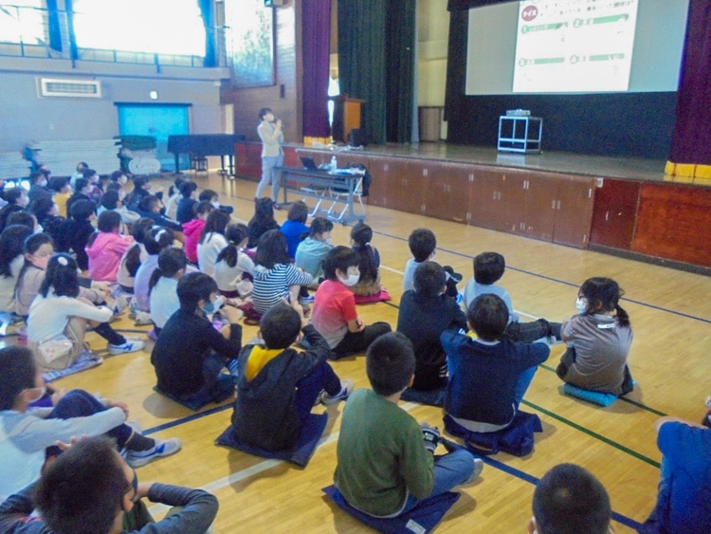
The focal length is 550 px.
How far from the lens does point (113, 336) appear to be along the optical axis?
344cm

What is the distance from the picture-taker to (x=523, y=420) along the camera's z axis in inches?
101

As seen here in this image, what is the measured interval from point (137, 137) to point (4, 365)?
1167 cm

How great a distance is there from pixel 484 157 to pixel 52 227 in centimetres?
590

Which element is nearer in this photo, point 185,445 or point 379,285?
point 185,445

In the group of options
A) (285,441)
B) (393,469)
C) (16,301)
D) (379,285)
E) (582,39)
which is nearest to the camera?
(393,469)

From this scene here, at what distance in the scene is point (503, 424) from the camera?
249 centimetres

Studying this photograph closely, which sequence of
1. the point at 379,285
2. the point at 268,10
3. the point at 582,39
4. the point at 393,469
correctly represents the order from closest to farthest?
the point at 393,469
the point at 379,285
the point at 582,39
the point at 268,10

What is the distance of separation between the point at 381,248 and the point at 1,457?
4764 mm

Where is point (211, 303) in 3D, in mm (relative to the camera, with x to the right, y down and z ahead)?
(-914, 235, 3484)

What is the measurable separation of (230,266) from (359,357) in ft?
4.11

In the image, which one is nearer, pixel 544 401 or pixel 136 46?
pixel 544 401

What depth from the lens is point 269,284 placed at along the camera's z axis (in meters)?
3.74

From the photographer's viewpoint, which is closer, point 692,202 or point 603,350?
point 603,350

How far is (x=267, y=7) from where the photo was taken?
36.6ft

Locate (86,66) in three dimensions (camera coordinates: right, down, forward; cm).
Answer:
(-564, -420, 1149)

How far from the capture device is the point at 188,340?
2684mm

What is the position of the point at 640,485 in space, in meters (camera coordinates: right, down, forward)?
(1.19, 0.91, 2.29)

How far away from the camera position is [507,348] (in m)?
2.33

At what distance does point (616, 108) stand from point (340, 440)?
947 cm

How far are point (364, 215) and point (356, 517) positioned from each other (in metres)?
5.94

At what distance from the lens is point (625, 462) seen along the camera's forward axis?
2.45 meters

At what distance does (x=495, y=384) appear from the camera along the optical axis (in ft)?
7.74
